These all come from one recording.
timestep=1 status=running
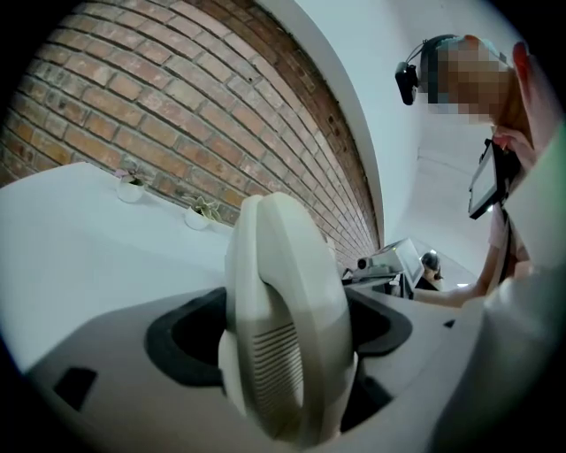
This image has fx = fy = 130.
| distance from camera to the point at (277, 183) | 494 millimetres. |
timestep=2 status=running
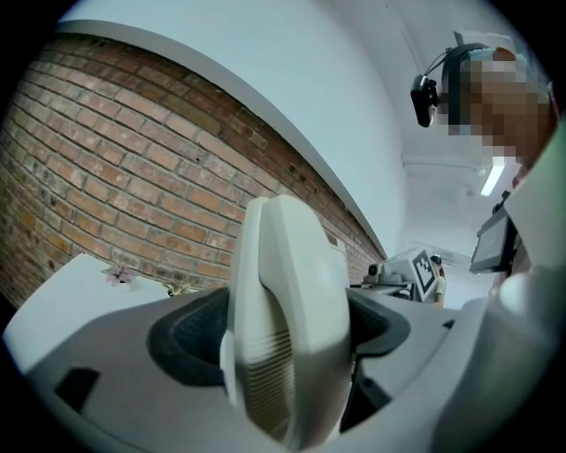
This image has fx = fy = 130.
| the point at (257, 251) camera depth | 72 millimetres. |
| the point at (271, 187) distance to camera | 534 millimetres. |
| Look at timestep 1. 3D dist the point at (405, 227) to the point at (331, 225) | 2319 millimetres. |
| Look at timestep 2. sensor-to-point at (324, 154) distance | 476 millimetres. |
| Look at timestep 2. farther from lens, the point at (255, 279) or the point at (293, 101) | The point at (293, 101). |
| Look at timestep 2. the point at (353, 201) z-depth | 701 millimetres. |
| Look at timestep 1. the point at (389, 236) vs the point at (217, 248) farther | The point at (389, 236). |
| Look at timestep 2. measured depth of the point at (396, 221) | 1601 millimetres. |
